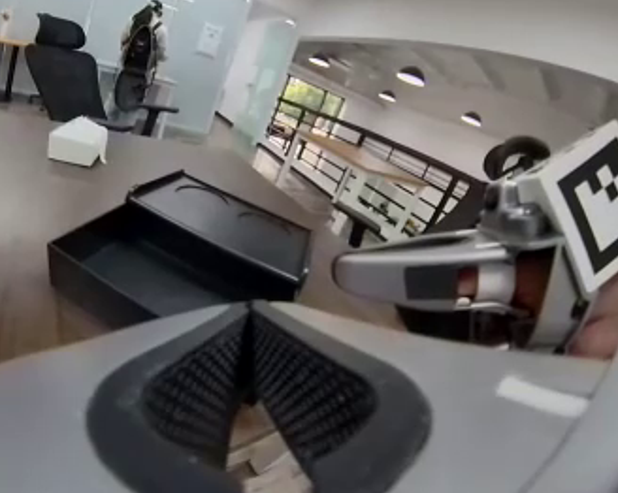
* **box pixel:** x=127, y=270
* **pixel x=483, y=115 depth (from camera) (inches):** 139
